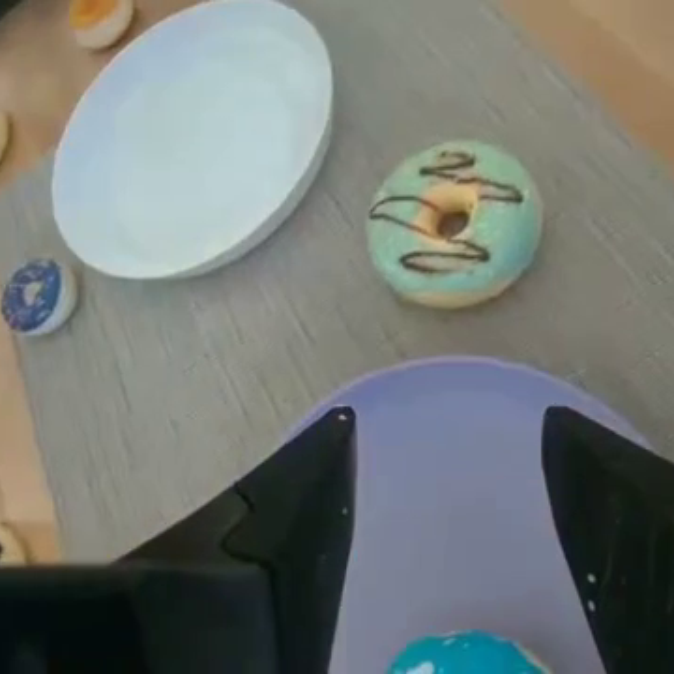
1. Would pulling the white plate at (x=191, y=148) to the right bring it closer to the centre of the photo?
yes
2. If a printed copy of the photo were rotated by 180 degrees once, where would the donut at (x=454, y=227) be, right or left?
left
